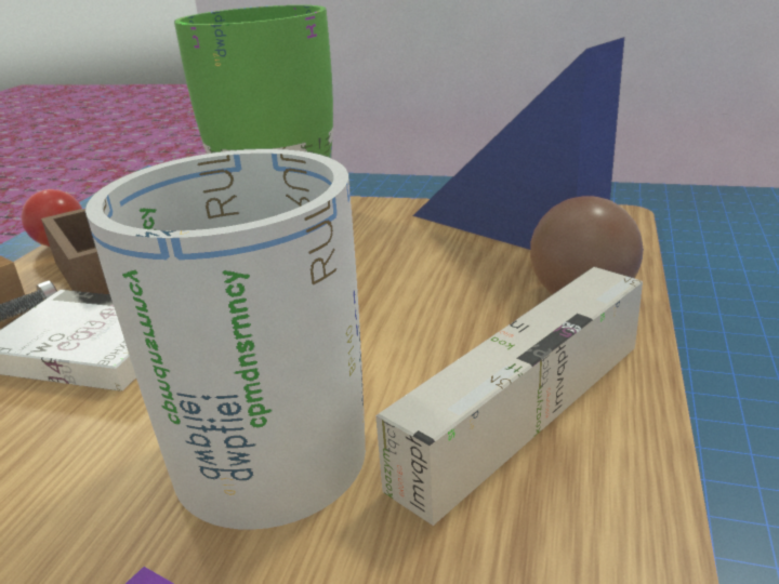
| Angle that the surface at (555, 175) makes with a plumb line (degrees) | 0 |
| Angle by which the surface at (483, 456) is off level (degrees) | 90 |
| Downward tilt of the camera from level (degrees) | 28 |
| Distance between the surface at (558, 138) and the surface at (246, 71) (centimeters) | 19.1 |
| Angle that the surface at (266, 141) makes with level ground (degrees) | 84 |
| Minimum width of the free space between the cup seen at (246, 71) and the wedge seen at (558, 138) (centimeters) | 6.5 |
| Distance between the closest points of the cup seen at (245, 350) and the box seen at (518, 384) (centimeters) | 1.1 |
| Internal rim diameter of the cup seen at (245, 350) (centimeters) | 7.4 |
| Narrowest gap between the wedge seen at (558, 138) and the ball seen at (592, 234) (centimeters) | 1.8 |
